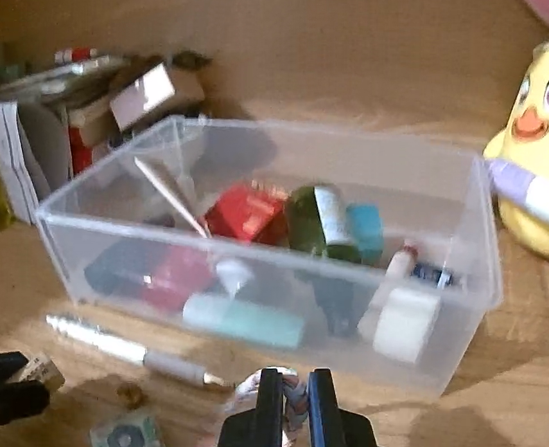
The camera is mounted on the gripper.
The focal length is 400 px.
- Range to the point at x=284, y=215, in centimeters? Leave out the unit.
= 25.9
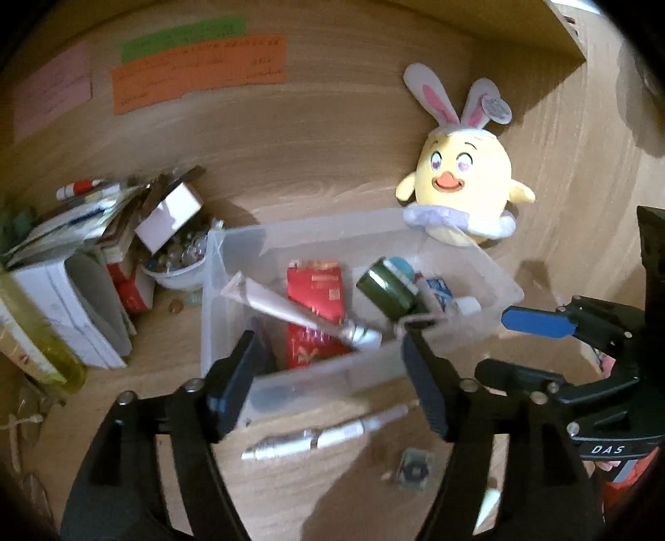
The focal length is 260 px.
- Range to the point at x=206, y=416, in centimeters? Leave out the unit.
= 6.4
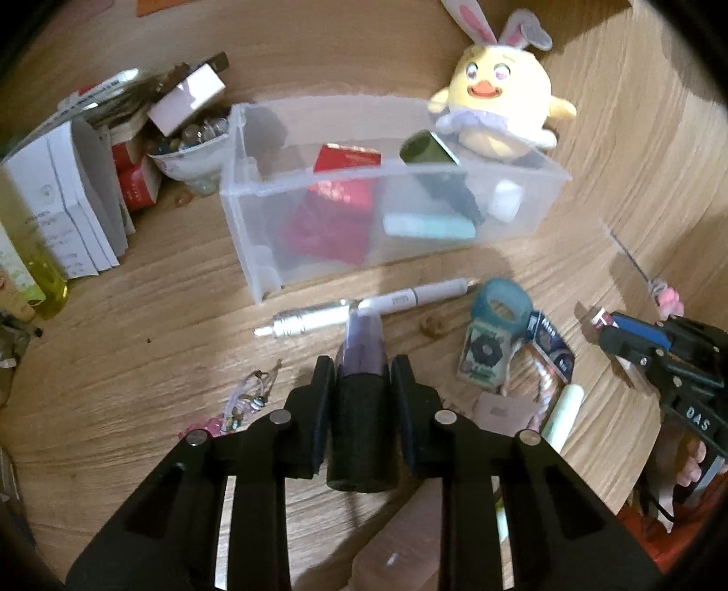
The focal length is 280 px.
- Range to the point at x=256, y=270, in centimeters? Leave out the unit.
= 14.2
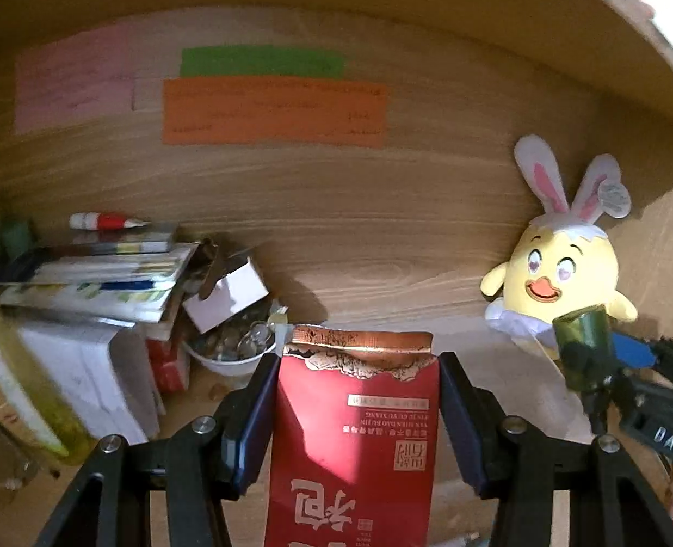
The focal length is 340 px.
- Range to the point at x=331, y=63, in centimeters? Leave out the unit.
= 25.6
